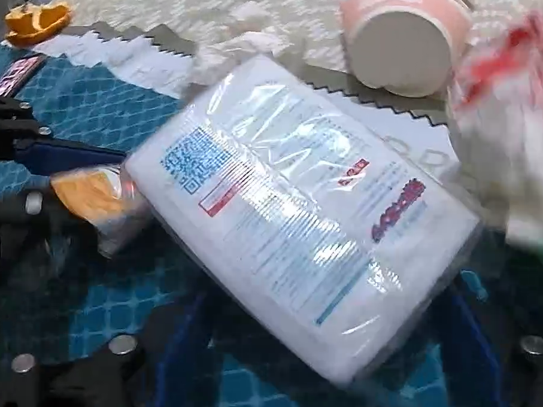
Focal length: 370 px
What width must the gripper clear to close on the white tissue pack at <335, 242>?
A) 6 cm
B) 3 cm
A)

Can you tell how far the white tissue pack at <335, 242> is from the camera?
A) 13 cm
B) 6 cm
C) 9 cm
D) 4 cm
C)

